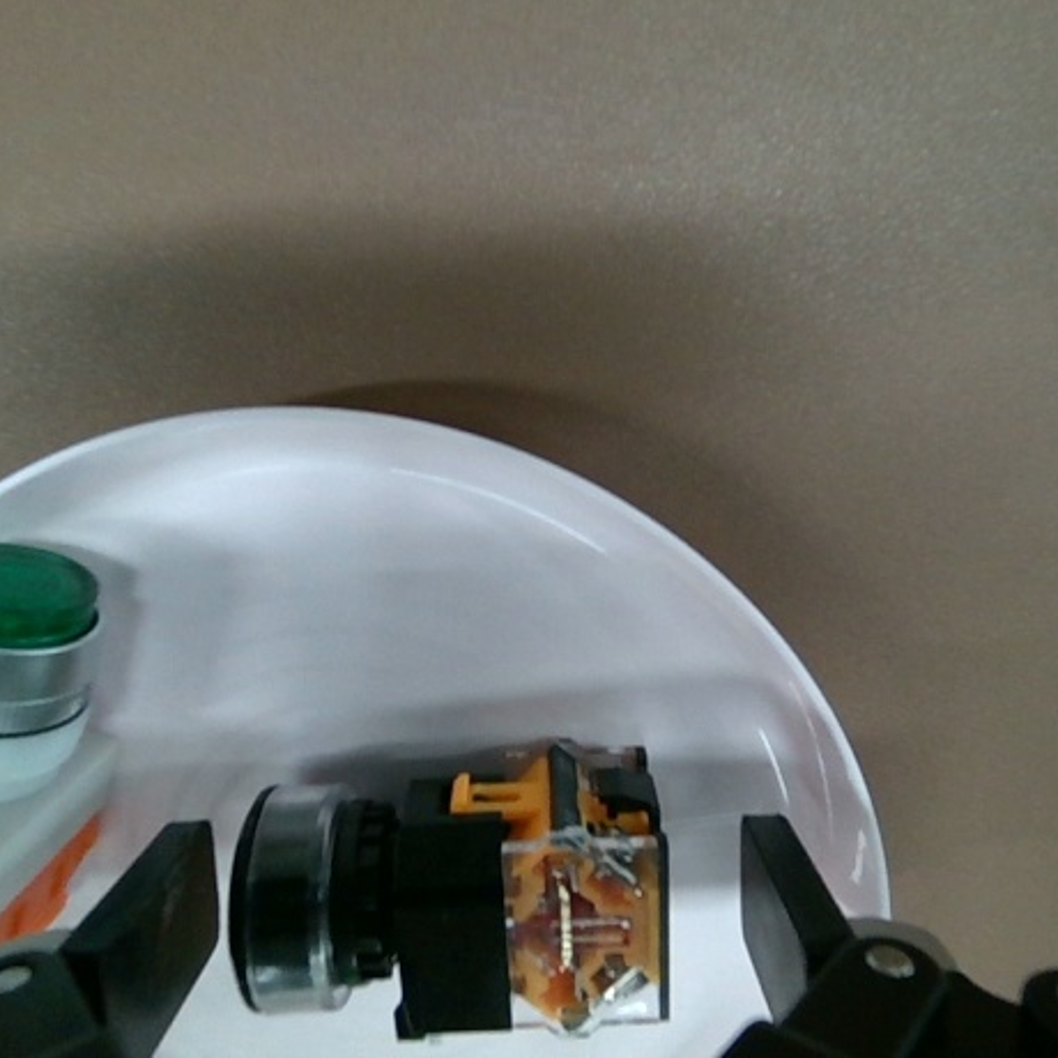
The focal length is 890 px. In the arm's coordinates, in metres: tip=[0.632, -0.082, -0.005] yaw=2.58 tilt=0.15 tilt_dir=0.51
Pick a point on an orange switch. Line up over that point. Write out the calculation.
Orange switch: pixel (465, 907)
Where the gripper would land: (477, 833)
Offset right in the picture ≈ 0.002 m
Offset up in the picture ≈ 0.007 m (measured parallel to the ground, though from here the point appears below the landing spot)
Picture right, in the arm's axes = (cos(yaw), sin(yaw)) = (cos(2.58), sin(2.58)) = (-0.846, 0.533)
Picture up, in the arm's axes = (-sin(yaw), cos(yaw)) = (-0.533, -0.846)
Move = offset right * picture right + offset up * picture up = 0.002 * (-0.846, 0.533) + 0.007 * (-0.533, -0.846) = (-0.005, -0.005) m
Goal = tip + move = (0.632, -0.082) + (-0.005, -0.005) = (0.627, -0.087) m
Length of the move = sqrt((-0.005)^2 + (-0.005)^2) = 0.007 m
Lined up to begin with (within 0.02 m)? 0.007 < 0.02, so yes
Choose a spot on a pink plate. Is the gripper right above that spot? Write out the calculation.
Pink plate: pixel (396, 578)
Where the gripper would land: (477, 833)
Offset right in the picture ≈ -0.012 m
Offset up in the picture ≈ 0.051 m
Picture right, in the arm's axes = (cos(yaw), sin(yaw)) = (cos(2.58), sin(2.58)) = (-0.846, 0.533)
Picture up, in the arm's axes = (-sin(yaw), cos(yaw)) = (-0.533, -0.846)
Move = offset right * picture right + offset up * picture up = -0.012 * (-0.846, 0.533) + 0.051 * (-0.533, -0.846) = (-0.017, -0.050) m
Goal = tip + move = (0.632, -0.082) + (-0.017, -0.050) = (0.615, -0.132) m
Length of the move = sqrt((-0.017)^2 + (-0.050)^2) = 0.053 m
Lined up (within 0.02 m)? 0.053 >= 0.02, so no
